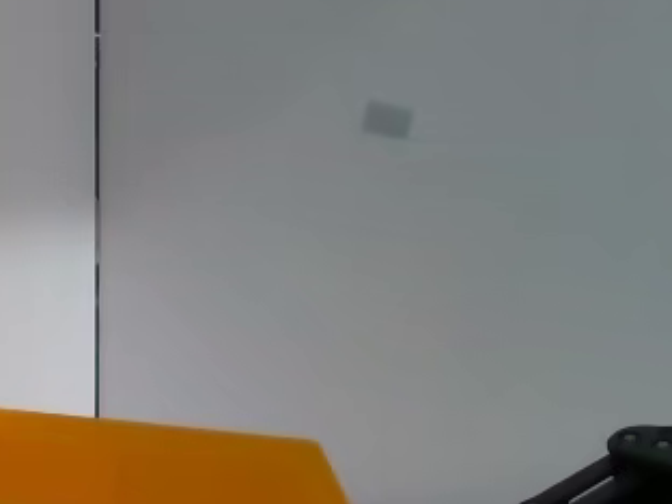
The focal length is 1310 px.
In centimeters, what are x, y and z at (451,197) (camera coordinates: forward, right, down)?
(81.4, 7.1, -3.4)

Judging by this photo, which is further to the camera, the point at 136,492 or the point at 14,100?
the point at 14,100

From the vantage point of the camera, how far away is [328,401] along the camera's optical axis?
83.6 centimetres

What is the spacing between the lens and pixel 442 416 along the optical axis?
2.687 ft

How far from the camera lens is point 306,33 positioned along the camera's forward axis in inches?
32.78

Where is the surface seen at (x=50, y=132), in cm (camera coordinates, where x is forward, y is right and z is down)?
(80.9, -17.8, -7.5)

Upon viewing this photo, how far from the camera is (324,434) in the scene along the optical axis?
2.747ft

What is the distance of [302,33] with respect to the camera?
2.733ft

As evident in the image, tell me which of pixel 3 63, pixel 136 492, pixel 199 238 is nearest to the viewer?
pixel 136 492

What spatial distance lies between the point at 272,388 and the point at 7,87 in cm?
25.3

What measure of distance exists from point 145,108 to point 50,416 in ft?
1.15

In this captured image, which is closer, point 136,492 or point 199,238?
point 136,492

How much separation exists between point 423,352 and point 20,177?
10.59 inches

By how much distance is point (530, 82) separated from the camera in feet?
2.63

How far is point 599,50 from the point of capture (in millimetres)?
791

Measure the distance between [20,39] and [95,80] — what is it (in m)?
0.10

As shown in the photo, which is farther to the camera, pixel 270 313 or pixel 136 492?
pixel 270 313

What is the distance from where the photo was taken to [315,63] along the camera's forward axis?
83.2cm

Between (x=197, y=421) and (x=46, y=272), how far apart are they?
142 mm

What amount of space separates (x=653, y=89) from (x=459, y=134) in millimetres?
116

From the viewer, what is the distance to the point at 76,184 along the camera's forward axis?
84.4 cm

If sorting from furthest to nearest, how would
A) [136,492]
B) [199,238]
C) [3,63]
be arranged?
[199,238] → [3,63] → [136,492]

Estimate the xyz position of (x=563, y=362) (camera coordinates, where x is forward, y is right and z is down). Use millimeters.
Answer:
(802, 137, 67)
